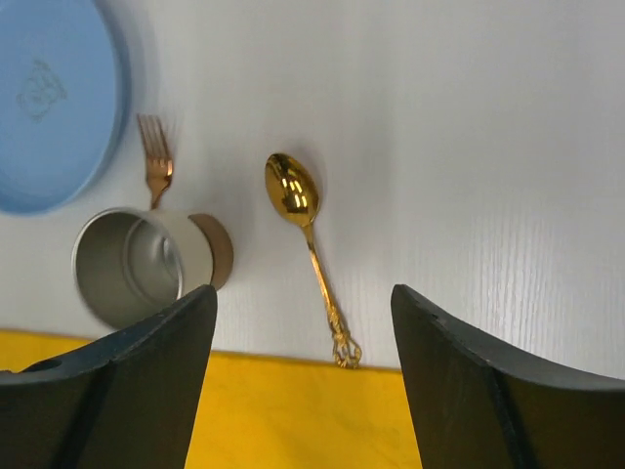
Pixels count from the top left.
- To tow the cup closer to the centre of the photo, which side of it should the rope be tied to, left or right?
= right
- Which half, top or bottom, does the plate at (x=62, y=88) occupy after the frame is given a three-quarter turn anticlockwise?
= top
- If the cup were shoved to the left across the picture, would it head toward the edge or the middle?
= the edge
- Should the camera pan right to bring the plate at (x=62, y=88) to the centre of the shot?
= no
